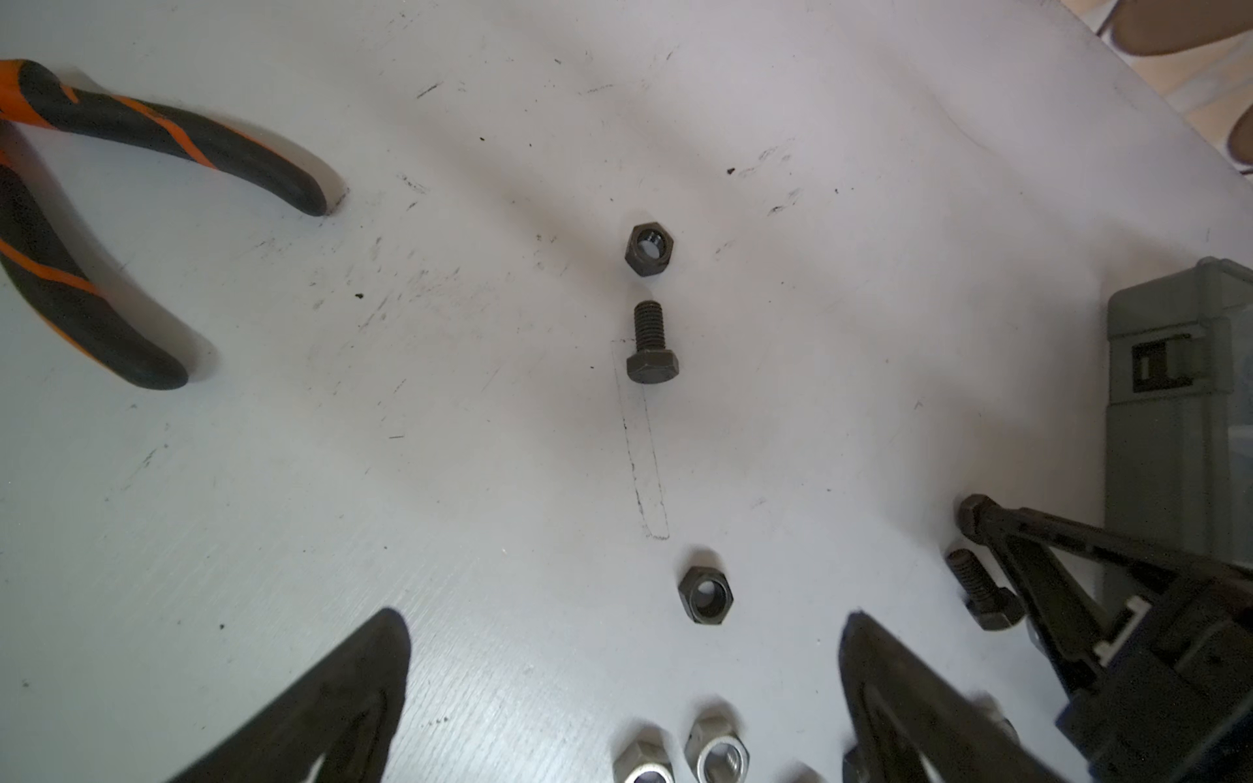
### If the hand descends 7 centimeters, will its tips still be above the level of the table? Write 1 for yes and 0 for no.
1

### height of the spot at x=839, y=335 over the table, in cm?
0.0 centimeters

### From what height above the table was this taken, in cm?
20.1 centimeters

